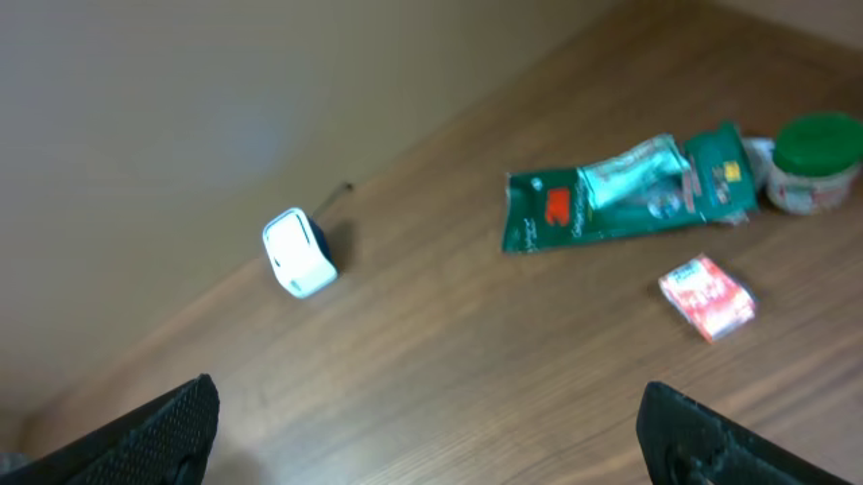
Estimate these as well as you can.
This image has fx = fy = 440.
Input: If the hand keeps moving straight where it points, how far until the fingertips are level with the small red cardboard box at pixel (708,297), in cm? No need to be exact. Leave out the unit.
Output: 30
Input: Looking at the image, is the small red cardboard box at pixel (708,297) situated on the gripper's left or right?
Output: right
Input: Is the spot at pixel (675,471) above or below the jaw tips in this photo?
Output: below
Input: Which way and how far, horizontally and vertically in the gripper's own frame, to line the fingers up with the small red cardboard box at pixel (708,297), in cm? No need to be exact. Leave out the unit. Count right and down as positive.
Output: [28, 16]
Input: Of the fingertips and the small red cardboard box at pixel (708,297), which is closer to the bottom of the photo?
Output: the fingertips
